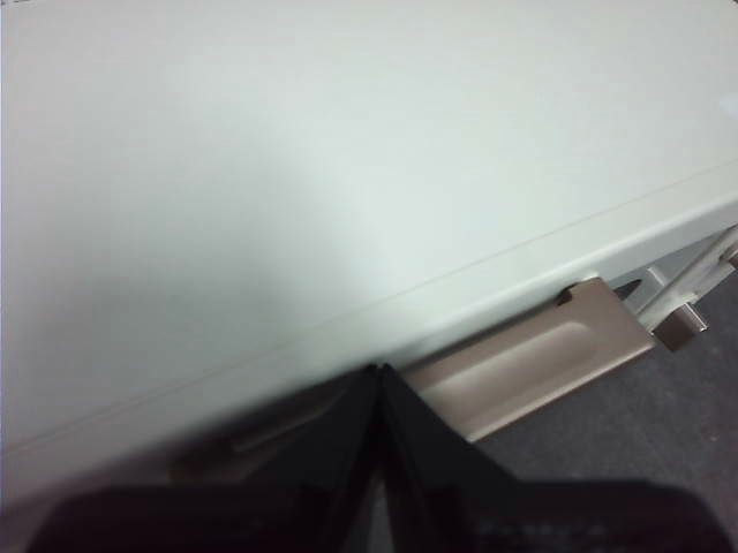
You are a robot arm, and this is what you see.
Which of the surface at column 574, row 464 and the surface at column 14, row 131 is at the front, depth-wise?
The surface at column 14, row 131 is the nearer one.
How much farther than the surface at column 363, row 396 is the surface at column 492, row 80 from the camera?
Around 3.0 in deeper.
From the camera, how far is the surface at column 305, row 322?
Approximately 5.2 in.
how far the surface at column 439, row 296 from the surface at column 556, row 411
Straight line: 9.6 in.
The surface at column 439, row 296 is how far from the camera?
The camera is 5.5 in from the surface at column 439, row 296.
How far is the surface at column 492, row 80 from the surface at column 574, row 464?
Close to 9.7 in.
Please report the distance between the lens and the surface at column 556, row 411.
Estimated at 13.5 in.
